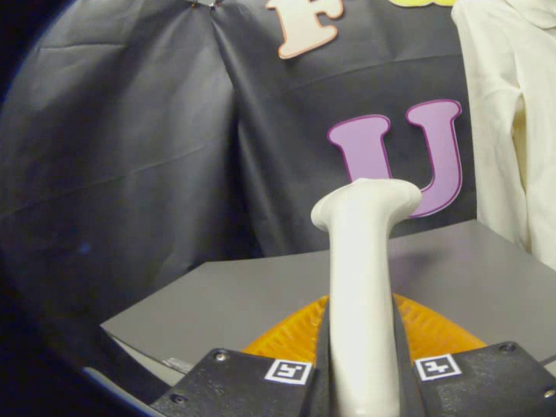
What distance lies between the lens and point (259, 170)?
593 mm

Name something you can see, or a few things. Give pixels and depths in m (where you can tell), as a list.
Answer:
- grey table (498, 282): 0.140 m
- white garment steamer (363, 274)

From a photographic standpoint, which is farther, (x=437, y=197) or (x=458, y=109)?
(x=437, y=197)

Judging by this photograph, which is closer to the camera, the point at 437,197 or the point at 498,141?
the point at 498,141

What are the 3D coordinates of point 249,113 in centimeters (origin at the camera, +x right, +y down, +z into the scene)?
(-8.6, -26.7, 59.6)

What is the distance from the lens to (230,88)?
571 mm

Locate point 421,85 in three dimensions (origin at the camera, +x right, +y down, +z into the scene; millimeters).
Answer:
(283, -305, 410)

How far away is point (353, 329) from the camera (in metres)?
0.097

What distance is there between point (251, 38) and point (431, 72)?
1.677 ft

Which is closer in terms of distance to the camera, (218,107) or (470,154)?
(470,154)

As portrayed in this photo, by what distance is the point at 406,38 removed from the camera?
39.7cm

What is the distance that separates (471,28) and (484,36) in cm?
2.3

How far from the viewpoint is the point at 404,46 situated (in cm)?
40.5

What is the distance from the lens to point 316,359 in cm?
8.1

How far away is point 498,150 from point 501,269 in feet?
0.476

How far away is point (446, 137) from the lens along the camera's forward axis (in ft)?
1.326

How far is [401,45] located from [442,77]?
13.5 cm

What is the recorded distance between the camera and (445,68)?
0.371 meters
